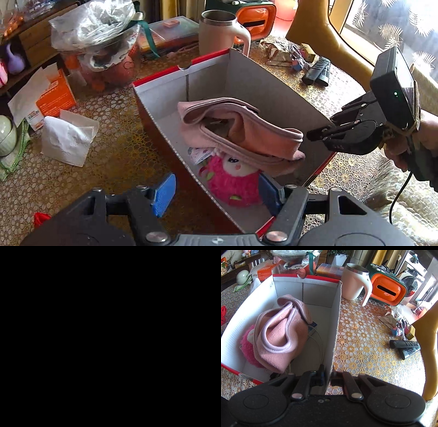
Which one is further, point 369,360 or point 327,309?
point 327,309

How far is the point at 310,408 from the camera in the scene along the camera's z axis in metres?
0.047

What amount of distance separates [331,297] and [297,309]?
138 millimetres

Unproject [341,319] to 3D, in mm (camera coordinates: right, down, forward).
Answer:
(42, -74, 308)

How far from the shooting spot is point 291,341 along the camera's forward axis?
0.491 feet

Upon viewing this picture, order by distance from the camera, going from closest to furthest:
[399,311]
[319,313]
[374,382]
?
1. [374,382]
2. [319,313]
3. [399,311]

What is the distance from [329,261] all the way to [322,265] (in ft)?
3.790

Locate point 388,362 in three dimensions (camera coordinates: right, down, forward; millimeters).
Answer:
(183, 58, 262)

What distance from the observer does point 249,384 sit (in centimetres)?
17.3

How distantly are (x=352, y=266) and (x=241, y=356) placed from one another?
44.0 centimetres

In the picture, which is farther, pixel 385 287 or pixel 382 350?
pixel 385 287

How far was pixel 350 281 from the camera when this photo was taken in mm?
285

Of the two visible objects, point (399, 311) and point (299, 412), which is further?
point (399, 311)

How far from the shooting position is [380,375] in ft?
0.787

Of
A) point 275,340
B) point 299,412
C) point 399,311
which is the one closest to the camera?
point 299,412

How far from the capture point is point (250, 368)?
18.9 cm

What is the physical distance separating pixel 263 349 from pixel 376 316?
37.2 centimetres

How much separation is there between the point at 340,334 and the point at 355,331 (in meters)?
0.050

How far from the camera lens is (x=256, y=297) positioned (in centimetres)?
18.8

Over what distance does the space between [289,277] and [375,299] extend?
0.355 m

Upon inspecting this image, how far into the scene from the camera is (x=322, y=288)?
0.253 m

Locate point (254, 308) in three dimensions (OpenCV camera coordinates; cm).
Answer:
(-18.6, -8.7, 19.4)

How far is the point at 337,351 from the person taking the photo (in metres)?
0.257
